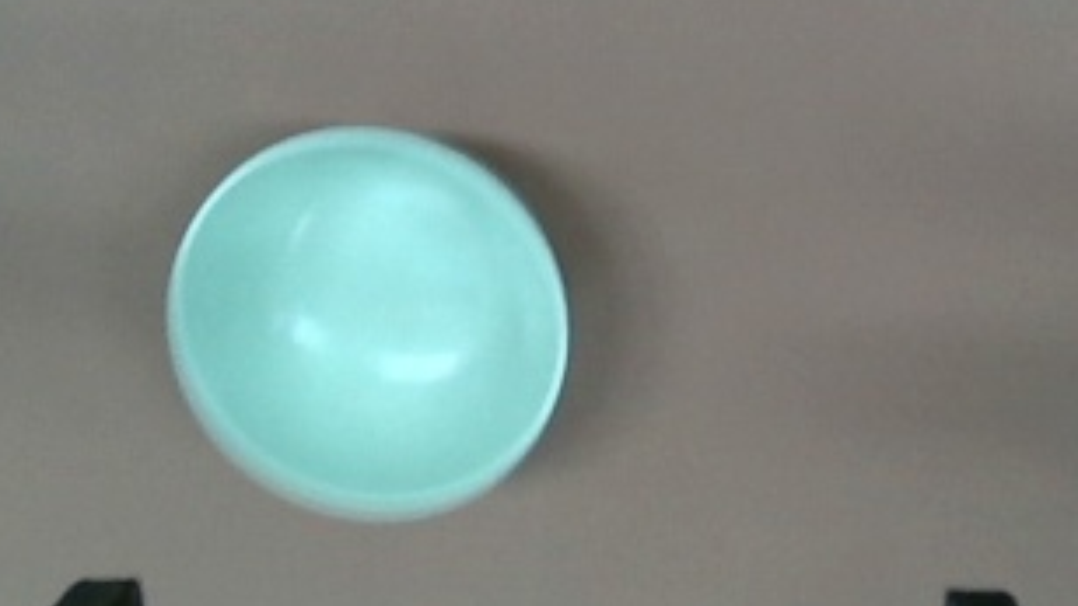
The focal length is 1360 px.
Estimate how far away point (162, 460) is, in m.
0.530
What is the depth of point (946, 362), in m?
0.498
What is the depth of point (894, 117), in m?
0.478
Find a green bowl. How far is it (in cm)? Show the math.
Location: (369, 295)
Edge pixels: (169, 324), (565, 324)
Size in pixels = 565 - 169 = 396 px
Physical size ~ 13.8 cm
Distance from the camera = focal length * physical size / size in pixels = 1360 * 13.8 / 396 = 47.4 cm
